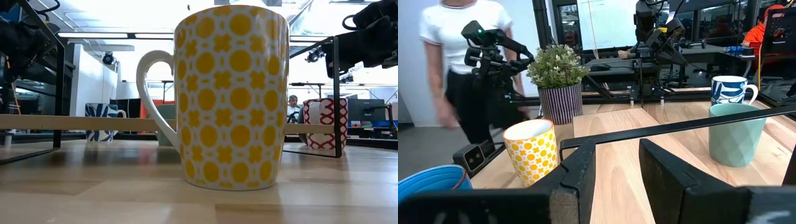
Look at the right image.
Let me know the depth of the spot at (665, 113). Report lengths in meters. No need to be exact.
0.63 m
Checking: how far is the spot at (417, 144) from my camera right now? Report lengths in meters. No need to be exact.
2.52 m
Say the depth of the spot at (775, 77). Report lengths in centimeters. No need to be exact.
257 cm
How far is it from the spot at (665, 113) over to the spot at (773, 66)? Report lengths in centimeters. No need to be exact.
273 cm
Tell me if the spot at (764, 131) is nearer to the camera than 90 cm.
yes
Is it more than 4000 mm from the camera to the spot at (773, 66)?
no
